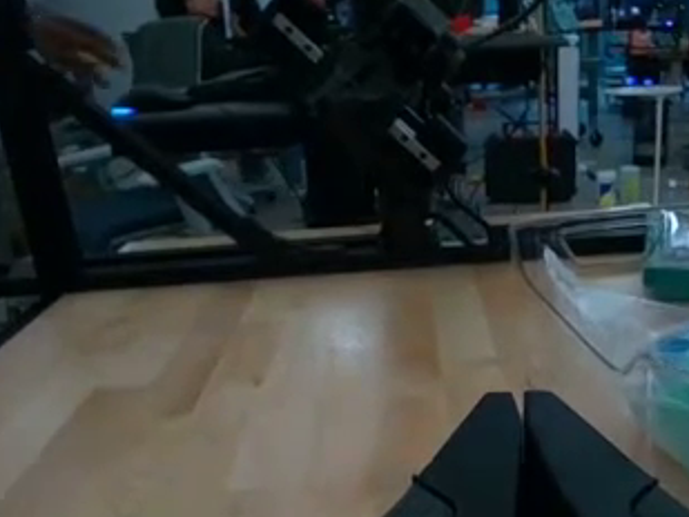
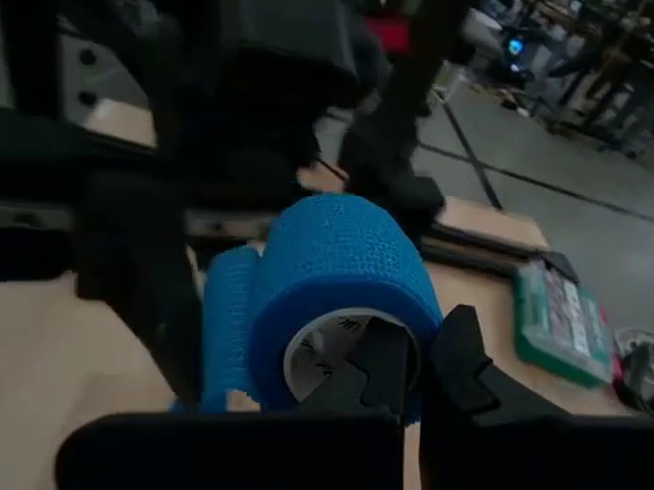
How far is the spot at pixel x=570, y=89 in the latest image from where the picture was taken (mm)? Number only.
4178
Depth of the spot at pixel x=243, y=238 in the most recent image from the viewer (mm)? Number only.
188
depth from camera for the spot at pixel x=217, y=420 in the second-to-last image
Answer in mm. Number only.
493
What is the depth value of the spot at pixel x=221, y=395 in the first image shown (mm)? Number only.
525
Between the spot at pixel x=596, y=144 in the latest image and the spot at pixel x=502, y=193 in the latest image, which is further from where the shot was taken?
spot at pixel x=596, y=144 in the latest image
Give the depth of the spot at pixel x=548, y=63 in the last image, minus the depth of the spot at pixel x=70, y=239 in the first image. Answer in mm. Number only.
3589
